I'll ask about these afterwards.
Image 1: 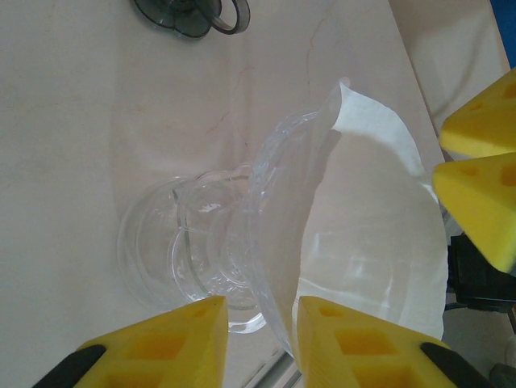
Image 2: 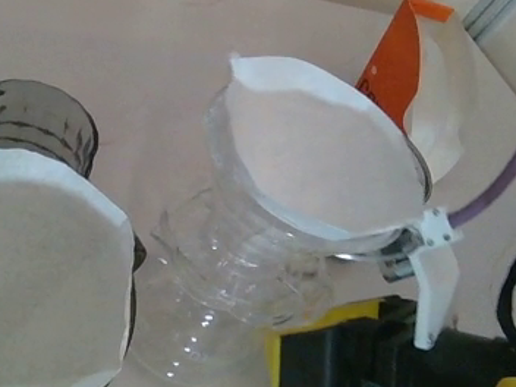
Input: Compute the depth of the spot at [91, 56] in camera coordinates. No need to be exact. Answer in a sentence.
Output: I'd estimate 51 cm.
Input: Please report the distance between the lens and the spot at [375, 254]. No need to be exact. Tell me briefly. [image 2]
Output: About 32 cm.
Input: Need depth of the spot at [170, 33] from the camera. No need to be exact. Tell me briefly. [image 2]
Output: Roughly 58 cm from the viewpoint.
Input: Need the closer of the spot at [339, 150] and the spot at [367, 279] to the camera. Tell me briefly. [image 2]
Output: The spot at [339, 150], I think.
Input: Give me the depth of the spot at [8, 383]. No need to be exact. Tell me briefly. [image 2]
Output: Estimated at 20 cm.
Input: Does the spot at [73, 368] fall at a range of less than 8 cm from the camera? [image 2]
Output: No.
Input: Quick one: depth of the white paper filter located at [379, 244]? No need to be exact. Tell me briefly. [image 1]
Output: Maybe 15 cm.
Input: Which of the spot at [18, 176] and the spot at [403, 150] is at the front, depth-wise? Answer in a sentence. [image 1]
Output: The nearer one is the spot at [403, 150].
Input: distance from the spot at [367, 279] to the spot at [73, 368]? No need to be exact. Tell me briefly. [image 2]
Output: About 35 cm.
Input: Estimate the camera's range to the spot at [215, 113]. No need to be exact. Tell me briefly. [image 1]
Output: Around 30 cm.
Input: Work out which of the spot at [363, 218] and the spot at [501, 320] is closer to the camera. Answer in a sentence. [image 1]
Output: It's the spot at [363, 218].
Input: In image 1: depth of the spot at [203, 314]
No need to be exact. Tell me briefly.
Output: Looks like 8 cm.
